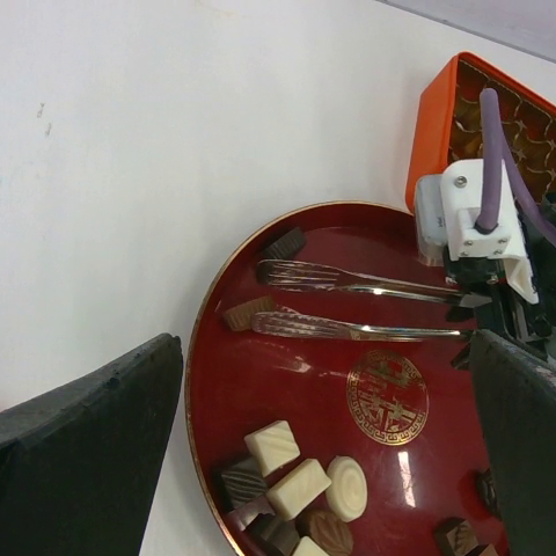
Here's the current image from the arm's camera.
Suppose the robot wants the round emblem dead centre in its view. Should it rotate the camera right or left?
Right.
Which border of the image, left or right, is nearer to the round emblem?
Right.
